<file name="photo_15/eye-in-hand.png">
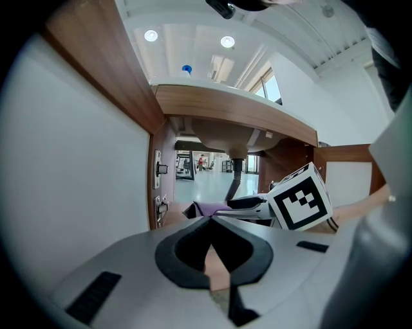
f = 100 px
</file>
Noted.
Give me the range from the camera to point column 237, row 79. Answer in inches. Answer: 160.1
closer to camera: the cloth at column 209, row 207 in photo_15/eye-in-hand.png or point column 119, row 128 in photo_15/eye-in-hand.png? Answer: point column 119, row 128 in photo_15/eye-in-hand.png
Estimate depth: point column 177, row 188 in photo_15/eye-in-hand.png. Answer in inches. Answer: 51.4
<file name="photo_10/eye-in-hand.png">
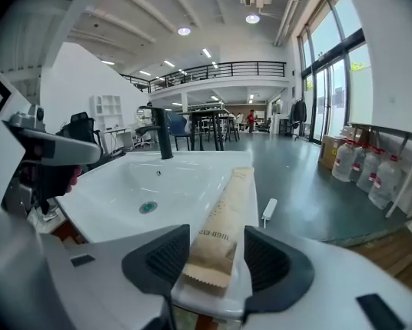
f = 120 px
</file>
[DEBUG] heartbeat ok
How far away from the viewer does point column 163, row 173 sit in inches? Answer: 14.8
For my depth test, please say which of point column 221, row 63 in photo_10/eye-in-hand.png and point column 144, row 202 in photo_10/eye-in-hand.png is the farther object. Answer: point column 221, row 63 in photo_10/eye-in-hand.png
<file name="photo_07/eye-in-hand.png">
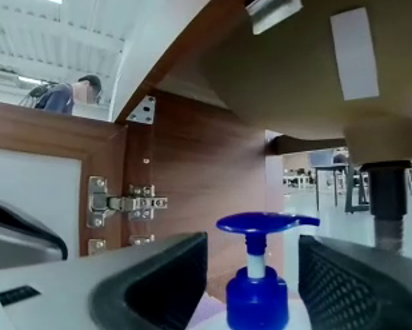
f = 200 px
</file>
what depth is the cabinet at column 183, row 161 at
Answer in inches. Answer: 13.4
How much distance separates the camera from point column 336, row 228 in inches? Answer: 42.1
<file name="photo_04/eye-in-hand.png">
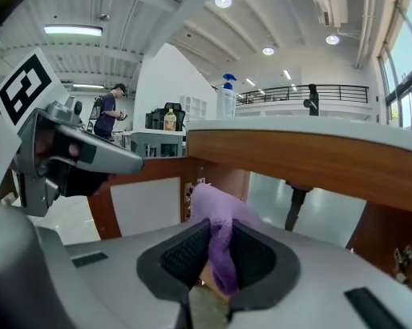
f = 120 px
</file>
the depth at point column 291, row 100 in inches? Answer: 175.7
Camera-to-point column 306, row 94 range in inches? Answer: 158.8
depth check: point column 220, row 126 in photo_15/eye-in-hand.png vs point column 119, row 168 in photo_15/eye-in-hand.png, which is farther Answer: point column 220, row 126 in photo_15/eye-in-hand.png
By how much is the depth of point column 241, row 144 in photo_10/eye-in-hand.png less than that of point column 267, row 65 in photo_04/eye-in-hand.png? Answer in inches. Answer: 99.4
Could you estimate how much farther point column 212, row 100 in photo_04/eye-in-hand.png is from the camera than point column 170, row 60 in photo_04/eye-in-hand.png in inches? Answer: 61.2
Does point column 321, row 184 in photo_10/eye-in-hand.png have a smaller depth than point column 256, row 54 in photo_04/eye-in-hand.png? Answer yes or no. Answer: Yes.
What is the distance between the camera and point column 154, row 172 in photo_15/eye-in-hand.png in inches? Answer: 5.4
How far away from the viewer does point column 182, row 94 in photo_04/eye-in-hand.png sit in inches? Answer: 142.7
